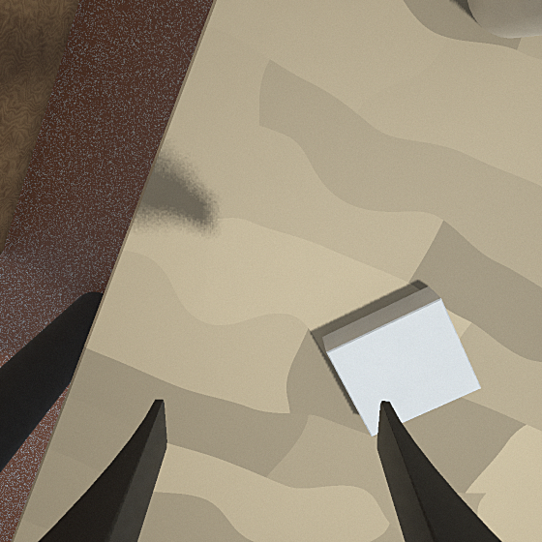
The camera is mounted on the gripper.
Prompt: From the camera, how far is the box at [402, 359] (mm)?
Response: 295mm.

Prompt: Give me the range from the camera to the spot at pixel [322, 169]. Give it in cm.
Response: 28.7cm.

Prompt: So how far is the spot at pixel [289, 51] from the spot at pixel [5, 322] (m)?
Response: 0.927m.

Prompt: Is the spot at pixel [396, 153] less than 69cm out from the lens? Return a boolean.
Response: True

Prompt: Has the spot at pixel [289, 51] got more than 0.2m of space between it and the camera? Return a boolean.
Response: True

